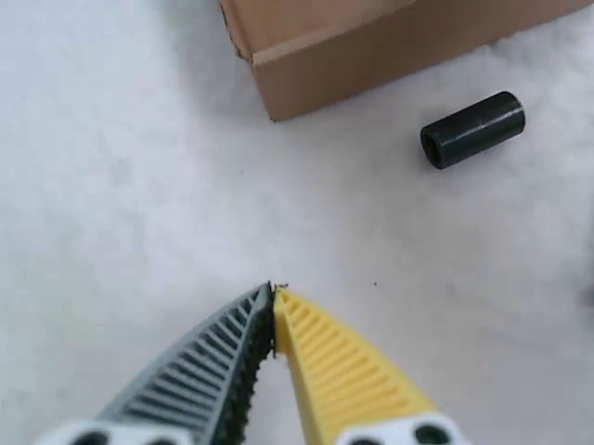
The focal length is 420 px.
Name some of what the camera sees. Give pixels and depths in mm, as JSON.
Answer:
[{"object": "lone sleeve", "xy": [471, 128], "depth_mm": 157}]

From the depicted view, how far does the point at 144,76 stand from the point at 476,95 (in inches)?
6.14

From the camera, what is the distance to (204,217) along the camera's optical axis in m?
0.179

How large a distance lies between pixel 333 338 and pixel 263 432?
6.5 centimetres

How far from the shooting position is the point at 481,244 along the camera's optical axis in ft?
0.518

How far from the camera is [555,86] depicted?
0.173 meters

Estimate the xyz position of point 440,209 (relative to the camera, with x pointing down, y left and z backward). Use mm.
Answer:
(-6, -56, -165)

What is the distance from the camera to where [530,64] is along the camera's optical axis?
0.178 meters

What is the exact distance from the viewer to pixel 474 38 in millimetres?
177

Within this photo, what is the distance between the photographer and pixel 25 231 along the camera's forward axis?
7.52 inches

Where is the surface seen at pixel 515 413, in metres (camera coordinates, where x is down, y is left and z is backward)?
(0.063, -0.072, -0.139)

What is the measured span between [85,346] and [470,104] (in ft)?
0.612

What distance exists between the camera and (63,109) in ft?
0.689

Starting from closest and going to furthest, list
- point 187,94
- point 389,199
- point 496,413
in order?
point 496,413
point 389,199
point 187,94

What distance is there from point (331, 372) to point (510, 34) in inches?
6.64

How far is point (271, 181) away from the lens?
0.180 metres

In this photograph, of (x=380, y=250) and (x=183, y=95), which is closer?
(x=380, y=250)

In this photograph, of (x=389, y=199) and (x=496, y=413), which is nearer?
(x=496, y=413)
